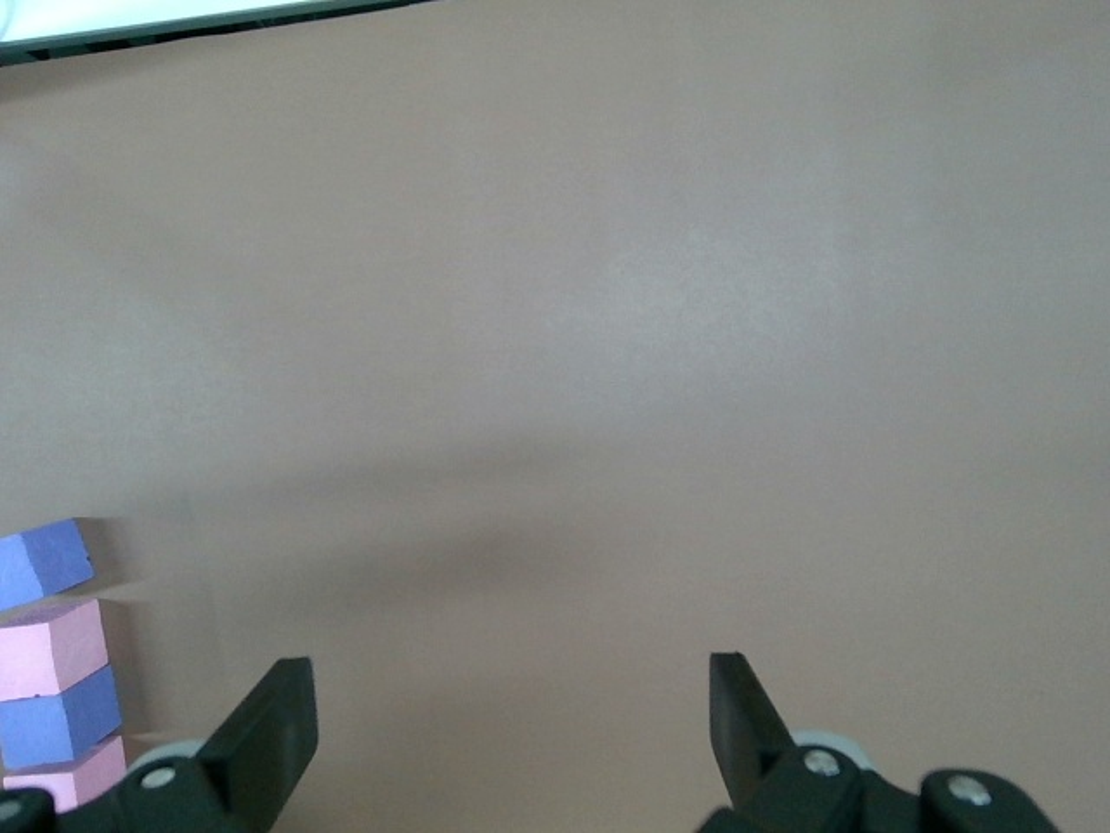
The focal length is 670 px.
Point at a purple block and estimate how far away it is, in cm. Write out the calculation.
Position in the image: (44, 563)
Endpoints: (29, 532), (48, 595)
Size in the image = √((48 - 29)² + (595 - 532)²) = 66 px
True size ≈ 5.5 cm
Distance = focal length × true size / size in the image = 670 × 5.5 / 66 = 55.8 cm
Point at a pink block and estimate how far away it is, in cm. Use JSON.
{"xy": [52, 646], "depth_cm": 55.5}
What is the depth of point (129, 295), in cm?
59.3
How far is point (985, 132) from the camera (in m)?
0.552
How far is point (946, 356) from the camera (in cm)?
56.9
